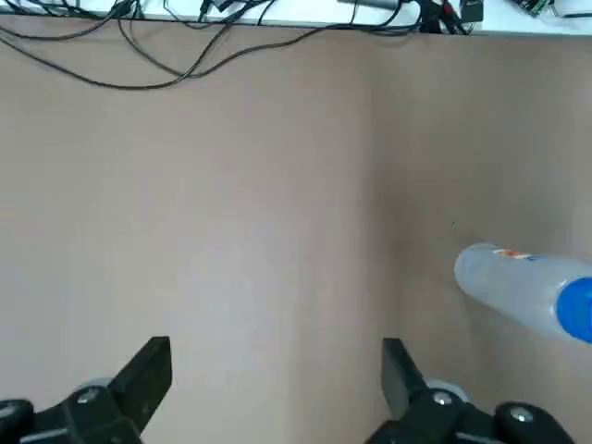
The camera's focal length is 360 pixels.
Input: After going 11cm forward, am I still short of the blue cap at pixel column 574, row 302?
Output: yes
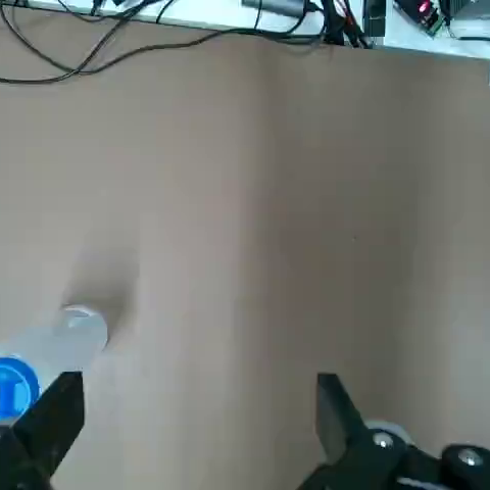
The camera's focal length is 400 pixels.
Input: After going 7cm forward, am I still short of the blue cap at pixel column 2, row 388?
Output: yes
